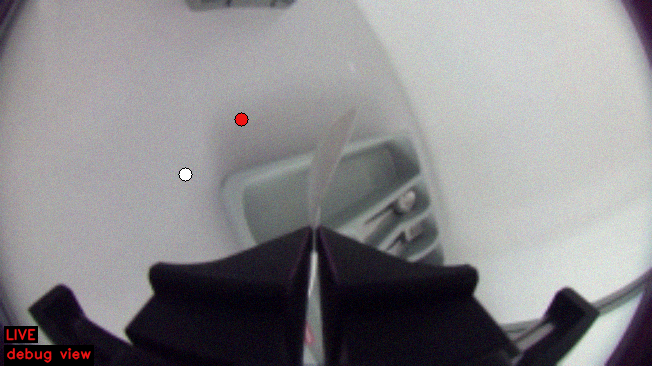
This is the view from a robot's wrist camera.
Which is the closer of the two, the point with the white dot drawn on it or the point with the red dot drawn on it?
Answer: Looks like the point with the white dot drawn on it.
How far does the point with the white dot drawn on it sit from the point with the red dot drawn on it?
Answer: That's roughly 9.0 centimetres.
